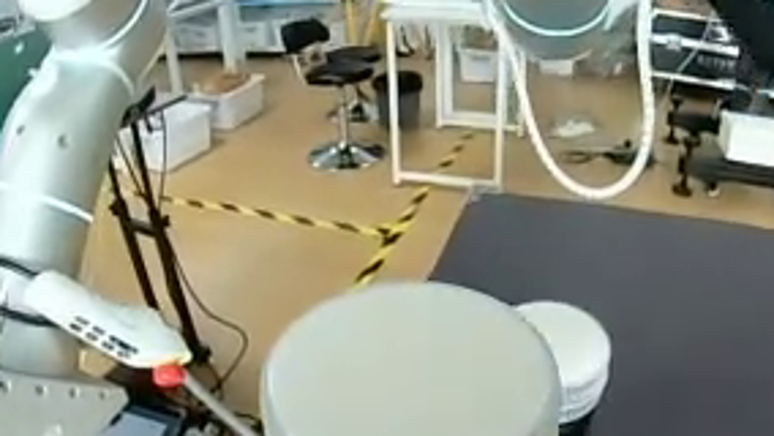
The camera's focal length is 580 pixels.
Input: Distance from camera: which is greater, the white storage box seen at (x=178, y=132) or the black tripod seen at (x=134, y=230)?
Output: the white storage box
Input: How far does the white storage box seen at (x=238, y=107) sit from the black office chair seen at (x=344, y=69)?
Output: 0.869 m
